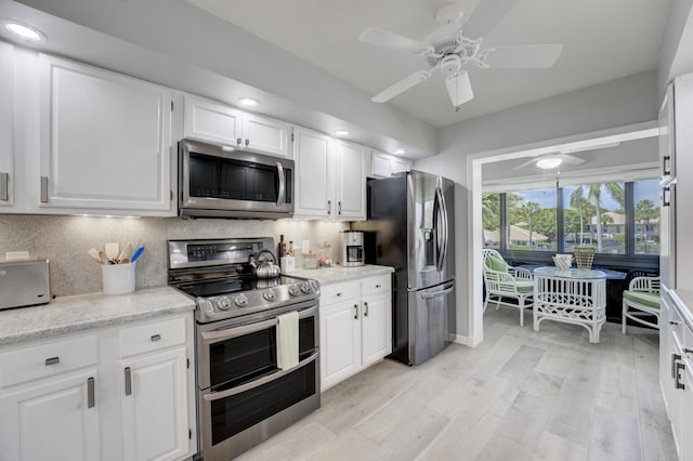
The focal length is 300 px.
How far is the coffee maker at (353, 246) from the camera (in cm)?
309.6
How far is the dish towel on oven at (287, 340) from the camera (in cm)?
198.1
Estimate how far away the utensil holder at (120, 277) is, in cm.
181.0
